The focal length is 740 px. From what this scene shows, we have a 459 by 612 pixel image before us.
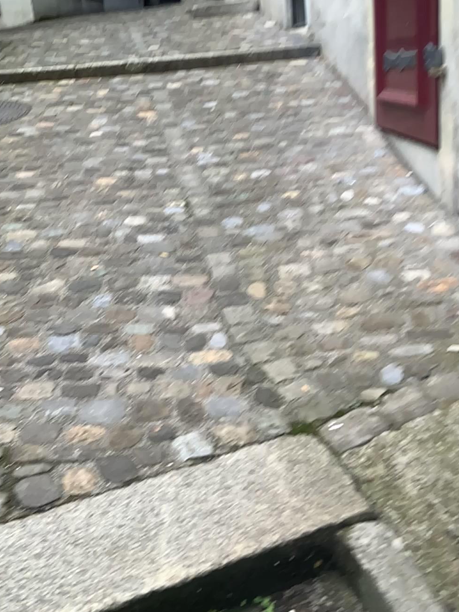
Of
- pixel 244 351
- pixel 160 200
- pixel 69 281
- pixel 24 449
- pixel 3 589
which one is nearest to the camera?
pixel 3 589

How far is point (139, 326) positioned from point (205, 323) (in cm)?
20

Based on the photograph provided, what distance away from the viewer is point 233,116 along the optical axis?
4211 mm

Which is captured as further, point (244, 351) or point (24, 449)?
point (244, 351)

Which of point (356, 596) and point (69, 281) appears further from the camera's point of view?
point (69, 281)

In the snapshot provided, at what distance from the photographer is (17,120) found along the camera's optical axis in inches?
174

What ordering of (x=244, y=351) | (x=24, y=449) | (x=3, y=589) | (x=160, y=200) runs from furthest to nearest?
(x=160, y=200) → (x=244, y=351) → (x=24, y=449) → (x=3, y=589)

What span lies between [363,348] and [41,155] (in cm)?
232

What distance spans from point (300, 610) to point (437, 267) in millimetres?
1283

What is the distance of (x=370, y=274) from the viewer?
2397 millimetres

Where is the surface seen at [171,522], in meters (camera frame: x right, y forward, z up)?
(-0.12, 1.50, -0.44)

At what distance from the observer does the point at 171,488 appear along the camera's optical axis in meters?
1.61

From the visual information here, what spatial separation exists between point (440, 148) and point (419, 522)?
4.56 feet

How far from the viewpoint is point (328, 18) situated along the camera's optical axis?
432cm

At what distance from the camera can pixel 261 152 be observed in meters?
3.61

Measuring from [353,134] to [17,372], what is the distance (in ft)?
7.58

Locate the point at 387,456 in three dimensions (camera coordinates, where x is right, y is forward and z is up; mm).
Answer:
(352, 1686, -334)

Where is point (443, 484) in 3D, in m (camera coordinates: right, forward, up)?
(0.45, 1.60, -0.37)

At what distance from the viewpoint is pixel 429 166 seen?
263 centimetres

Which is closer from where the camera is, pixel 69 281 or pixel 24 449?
pixel 24 449

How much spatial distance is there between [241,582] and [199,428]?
447 mm

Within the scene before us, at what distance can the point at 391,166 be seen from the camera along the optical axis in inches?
127

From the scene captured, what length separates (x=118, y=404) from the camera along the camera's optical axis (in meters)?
1.90
